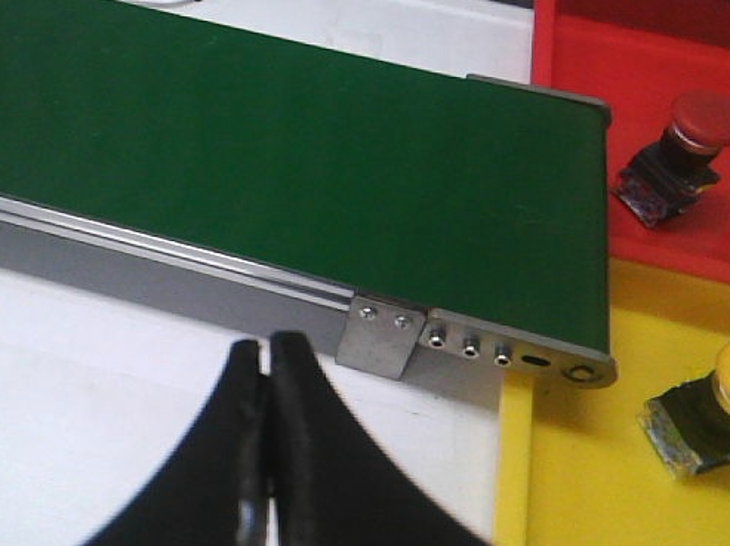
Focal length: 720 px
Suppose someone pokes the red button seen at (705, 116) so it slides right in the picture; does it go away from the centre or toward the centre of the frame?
away from the centre
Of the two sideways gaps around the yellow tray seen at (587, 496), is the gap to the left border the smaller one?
no
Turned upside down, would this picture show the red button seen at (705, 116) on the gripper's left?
yes
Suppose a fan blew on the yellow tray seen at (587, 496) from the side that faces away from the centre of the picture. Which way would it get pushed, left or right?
left
